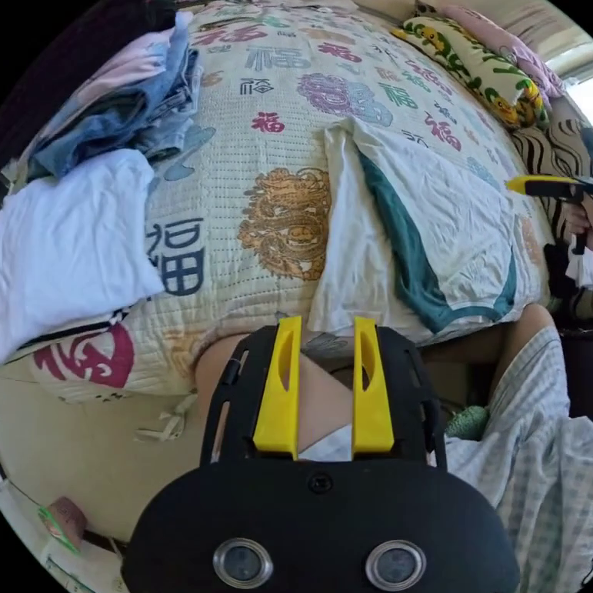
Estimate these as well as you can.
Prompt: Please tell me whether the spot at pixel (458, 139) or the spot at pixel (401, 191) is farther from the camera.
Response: The spot at pixel (458, 139) sits farther back.

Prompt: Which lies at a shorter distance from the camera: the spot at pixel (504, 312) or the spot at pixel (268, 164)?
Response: That would be the spot at pixel (268, 164).

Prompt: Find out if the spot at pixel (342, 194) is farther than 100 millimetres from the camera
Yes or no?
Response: yes

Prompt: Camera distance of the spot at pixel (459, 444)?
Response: Its depth is about 173 millimetres.

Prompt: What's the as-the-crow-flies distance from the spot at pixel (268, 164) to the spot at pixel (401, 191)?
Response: Straight line: 151 millimetres.

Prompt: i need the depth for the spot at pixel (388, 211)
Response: The spot at pixel (388, 211) sits about 200 millimetres away.

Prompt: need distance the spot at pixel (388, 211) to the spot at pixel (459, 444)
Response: Looks like 293 millimetres.

